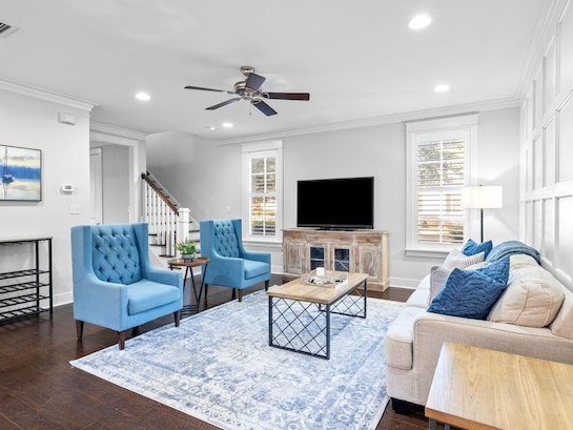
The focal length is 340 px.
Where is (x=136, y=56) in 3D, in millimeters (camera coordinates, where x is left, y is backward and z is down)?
(1419, -3270, -1503)

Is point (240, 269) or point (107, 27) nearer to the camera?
point (107, 27)

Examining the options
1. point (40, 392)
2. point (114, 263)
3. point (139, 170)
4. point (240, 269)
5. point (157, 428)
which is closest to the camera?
point (157, 428)

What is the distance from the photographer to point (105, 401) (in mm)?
2205

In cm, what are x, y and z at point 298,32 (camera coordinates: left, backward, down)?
(-10, -282, -151)

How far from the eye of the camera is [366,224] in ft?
17.9

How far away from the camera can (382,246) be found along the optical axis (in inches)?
198

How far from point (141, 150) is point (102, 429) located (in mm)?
5456

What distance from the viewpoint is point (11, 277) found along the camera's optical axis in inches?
158

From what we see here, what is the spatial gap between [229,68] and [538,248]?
11.1 feet

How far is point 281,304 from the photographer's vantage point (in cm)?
433

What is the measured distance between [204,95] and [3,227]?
9.23ft

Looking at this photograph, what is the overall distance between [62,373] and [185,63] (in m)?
2.90

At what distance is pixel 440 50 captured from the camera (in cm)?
311

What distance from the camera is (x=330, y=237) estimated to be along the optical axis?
5.43 metres

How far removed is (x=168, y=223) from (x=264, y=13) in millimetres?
4451

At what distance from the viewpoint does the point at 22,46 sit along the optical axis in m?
3.12

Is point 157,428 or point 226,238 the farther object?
point 226,238

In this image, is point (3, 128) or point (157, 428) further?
point (3, 128)

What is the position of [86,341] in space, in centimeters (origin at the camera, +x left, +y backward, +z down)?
(186, -321, 118)

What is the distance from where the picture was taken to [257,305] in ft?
13.9

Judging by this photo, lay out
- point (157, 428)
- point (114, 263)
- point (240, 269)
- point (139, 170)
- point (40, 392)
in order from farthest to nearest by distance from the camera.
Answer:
point (139, 170) → point (240, 269) → point (114, 263) → point (40, 392) → point (157, 428)

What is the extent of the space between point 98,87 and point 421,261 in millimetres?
4927
